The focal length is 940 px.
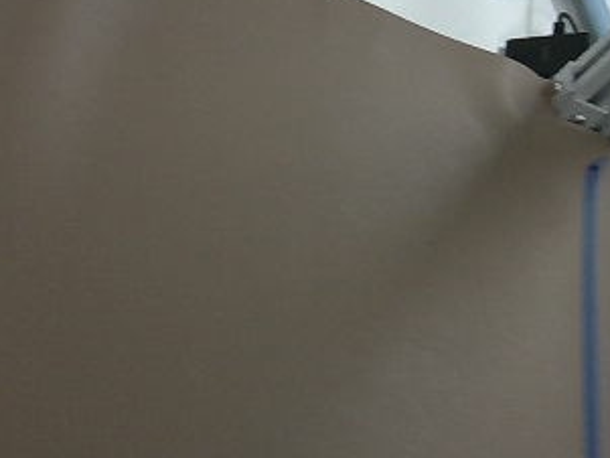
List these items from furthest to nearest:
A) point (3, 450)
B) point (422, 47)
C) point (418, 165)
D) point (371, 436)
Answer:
point (422, 47)
point (418, 165)
point (371, 436)
point (3, 450)

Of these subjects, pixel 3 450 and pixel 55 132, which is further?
pixel 55 132

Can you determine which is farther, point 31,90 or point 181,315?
point 31,90

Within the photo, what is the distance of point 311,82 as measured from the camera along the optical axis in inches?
21.26

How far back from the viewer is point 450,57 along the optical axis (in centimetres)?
57.8

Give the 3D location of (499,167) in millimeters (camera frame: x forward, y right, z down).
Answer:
(549, 115, -36)

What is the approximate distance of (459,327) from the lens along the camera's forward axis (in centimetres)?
49.5

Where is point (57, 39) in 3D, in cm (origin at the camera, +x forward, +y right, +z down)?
(50.8, -13.0, -10.1)

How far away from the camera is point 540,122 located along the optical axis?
57.4 centimetres

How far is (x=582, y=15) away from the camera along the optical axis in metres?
0.79

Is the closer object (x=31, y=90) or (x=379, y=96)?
(x=31, y=90)

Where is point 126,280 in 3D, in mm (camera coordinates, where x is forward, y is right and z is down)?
(460, -83, 24)

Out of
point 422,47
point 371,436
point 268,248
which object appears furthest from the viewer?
point 422,47

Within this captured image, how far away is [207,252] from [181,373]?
6.3 centimetres

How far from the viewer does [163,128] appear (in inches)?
19.72

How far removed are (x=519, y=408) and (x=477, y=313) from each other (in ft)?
0.17

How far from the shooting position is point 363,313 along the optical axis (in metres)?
0.48

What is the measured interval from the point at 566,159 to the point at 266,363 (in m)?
0.23

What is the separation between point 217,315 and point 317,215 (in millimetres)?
78

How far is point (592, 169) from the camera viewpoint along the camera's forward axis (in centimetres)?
57.0

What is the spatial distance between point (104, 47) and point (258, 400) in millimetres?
206

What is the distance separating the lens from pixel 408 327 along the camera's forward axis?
0.49 metres

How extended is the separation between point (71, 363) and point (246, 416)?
8.1 cm
